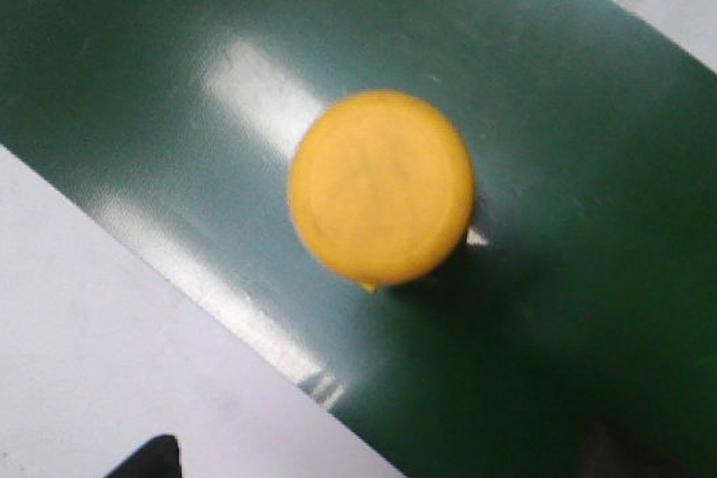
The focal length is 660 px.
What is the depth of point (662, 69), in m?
0.192
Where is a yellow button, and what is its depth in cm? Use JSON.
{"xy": [381, 173], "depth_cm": 10.3}
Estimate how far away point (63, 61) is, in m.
0.216
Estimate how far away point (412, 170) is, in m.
0.102
